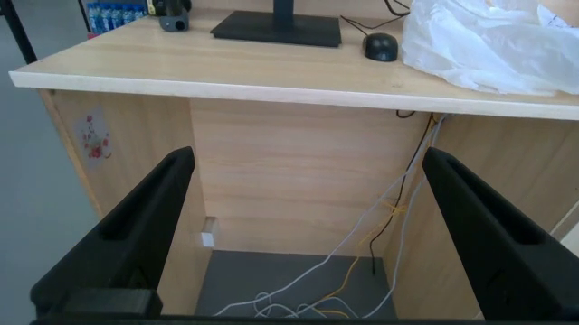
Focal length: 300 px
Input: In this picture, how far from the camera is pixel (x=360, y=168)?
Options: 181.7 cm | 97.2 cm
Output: 97.2 cm
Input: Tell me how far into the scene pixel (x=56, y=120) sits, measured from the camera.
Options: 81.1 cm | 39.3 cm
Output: 39.3 cm
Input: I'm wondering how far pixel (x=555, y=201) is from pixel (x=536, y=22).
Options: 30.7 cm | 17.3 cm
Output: 30.7 cm
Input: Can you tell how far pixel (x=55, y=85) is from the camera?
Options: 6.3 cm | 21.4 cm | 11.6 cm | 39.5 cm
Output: 39.5 cm
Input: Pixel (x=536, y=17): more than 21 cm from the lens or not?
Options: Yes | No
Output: Yes
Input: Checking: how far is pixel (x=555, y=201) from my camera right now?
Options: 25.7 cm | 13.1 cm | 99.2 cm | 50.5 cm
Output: 50.5 cm
